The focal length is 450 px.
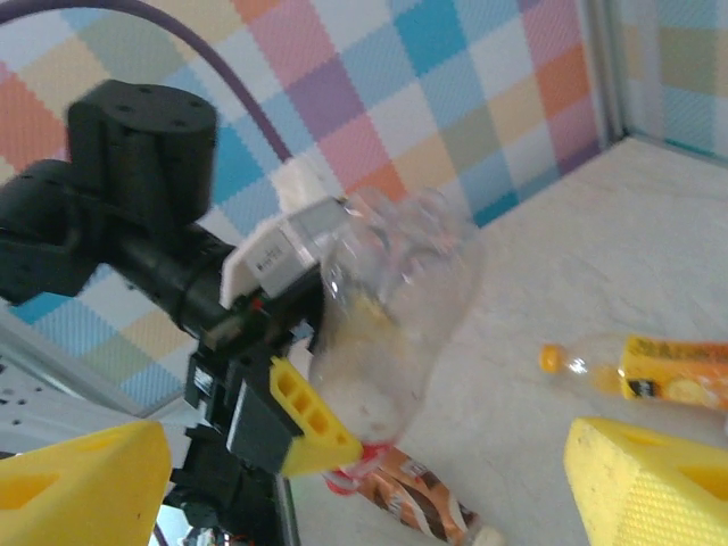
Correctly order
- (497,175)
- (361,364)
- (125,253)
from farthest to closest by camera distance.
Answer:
(497,175), (125,253), (361,364)

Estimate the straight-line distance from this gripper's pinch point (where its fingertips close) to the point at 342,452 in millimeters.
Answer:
132

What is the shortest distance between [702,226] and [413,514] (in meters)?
0.486

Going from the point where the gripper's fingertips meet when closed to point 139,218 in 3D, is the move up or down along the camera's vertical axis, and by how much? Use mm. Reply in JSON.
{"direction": "up", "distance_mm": 66}

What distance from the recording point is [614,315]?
0.516 metres

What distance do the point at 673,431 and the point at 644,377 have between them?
0.060 meters

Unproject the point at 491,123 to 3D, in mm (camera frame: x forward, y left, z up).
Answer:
(718, -215, 244)

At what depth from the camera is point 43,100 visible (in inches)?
21.29

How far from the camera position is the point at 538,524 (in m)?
0.406

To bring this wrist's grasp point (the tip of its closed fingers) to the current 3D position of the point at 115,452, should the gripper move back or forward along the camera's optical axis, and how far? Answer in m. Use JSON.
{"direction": "back", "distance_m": 0.017}

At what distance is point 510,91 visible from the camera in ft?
2.294

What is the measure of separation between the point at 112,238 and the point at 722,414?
516 mm

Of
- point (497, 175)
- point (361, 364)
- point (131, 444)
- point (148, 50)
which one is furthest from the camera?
point (497, 175)

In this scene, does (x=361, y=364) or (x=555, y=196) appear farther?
(x=555, y=196)

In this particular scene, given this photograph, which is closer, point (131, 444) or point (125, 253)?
point (131, 444)

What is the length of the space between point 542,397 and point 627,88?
54.7 cm

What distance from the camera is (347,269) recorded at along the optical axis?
19.8 cm

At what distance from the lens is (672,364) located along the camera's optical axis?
39.1 centimetres

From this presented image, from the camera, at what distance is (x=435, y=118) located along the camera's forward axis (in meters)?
0.688

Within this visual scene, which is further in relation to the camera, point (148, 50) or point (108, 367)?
point (108, 367)

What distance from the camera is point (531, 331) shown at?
55.5cm

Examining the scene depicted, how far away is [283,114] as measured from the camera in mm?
624

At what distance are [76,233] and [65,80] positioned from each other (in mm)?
403

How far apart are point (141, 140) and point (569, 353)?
0.445 m

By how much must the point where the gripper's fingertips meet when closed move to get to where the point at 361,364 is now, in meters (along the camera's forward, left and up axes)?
(0.123, 0.000, -0.008)

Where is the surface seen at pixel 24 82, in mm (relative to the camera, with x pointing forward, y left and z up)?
(527, 398, 229)

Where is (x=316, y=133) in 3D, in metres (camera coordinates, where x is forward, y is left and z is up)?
(0.649, 0.061, 0.205)
